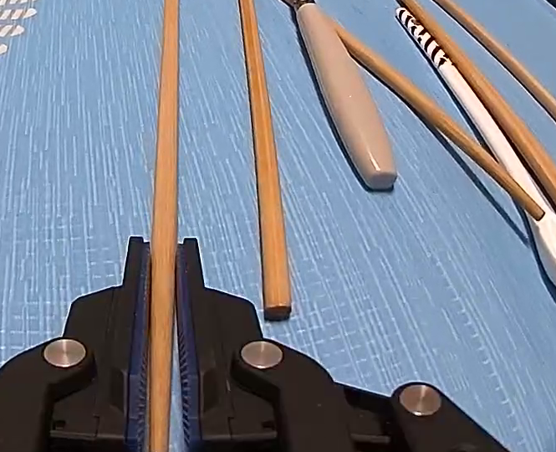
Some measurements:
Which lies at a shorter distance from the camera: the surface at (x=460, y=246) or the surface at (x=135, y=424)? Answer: surface at (x=135, y=424)
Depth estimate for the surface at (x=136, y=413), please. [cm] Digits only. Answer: 7.4
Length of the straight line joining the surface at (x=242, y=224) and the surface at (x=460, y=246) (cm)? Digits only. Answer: 6.9
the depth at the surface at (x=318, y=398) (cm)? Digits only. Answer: 7.6
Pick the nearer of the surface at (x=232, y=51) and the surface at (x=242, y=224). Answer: surface at (x=242, y=224)
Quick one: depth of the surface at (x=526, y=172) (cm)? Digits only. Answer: 19.1
